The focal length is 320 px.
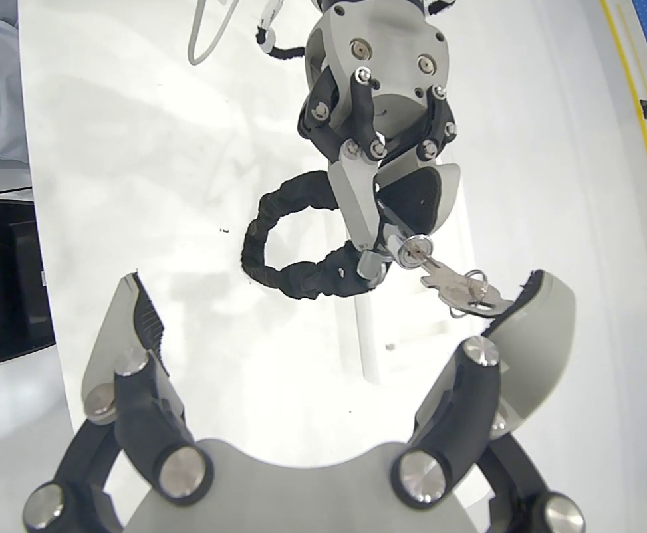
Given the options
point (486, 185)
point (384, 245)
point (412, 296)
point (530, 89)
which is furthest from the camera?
point (530, 89)

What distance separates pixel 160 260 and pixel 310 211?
0.210 meters

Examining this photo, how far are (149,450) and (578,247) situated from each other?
2.082 metres

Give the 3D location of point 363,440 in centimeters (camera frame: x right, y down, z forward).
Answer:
(5.7, 26.1, 47.6)

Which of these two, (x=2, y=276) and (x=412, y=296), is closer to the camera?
(x=412, y=296)

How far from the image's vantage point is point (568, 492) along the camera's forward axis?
1.488 m

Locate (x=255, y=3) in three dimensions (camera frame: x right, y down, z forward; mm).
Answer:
(-104, -395, 448)

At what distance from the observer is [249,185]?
0.434m

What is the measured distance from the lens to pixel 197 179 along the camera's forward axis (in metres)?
0.409

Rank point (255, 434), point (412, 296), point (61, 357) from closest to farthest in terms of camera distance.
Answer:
point (61, 357)
point (255, 434)
point (412, 296)

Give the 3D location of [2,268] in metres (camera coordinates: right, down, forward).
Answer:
(-0.642, 0.006, 0.587)

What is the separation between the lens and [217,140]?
1.380 ft

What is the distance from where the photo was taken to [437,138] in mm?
165

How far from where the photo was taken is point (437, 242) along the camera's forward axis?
504mm

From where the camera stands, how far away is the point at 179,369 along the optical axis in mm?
390

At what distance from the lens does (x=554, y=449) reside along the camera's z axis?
4.809 ft

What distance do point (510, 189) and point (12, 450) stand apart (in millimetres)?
2007

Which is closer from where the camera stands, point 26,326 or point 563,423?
point 26,326

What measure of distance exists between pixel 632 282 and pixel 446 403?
2.507 meters

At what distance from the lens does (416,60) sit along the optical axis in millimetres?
163

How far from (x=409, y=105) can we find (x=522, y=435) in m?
1.698

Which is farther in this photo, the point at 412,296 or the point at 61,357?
the point at 412,296

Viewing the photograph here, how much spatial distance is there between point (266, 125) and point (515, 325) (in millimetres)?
445
